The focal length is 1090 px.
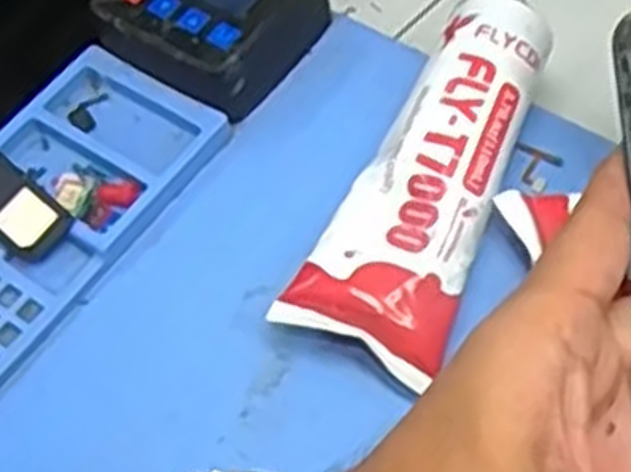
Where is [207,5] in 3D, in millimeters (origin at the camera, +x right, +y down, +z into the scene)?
(-41, -87, 409)

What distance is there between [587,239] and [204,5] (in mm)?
186

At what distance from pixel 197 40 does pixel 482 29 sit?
0.10 m

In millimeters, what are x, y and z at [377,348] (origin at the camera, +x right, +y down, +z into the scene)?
(19, 35, 345)

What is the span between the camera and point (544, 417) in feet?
0.84

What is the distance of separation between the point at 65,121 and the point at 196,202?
64 millimetres

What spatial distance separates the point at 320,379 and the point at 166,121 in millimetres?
121

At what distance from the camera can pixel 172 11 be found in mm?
408

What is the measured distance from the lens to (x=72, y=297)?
14.73 inches

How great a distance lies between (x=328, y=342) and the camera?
0.36 metres

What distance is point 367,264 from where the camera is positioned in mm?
353

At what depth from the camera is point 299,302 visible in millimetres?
350

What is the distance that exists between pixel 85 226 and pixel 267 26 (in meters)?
0.10

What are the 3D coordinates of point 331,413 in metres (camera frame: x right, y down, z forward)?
(0.005, 0.056, 0.350)

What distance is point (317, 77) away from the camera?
0.42 metres

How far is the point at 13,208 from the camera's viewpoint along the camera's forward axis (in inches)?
15.19

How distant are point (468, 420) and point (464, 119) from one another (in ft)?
0.45

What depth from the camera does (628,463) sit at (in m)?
0.29
